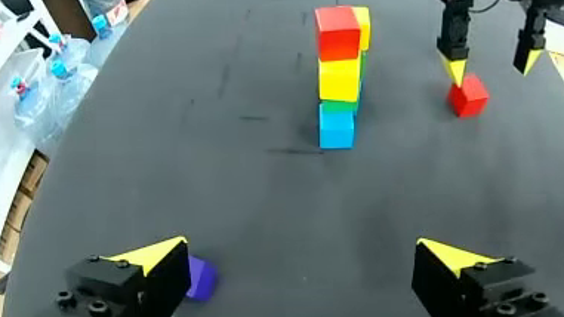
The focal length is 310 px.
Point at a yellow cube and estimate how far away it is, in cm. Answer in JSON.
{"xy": [339, 77], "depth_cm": 23.0}
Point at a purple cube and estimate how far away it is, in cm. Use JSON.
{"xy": [202, 271], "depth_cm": 20.4}
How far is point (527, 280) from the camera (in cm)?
6.1
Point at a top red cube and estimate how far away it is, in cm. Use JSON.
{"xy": [336, 22], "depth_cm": 21.4}
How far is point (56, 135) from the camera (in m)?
0.992
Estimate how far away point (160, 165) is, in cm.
29.3
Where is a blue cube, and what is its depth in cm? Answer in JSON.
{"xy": [336, 123], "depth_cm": 27.2}
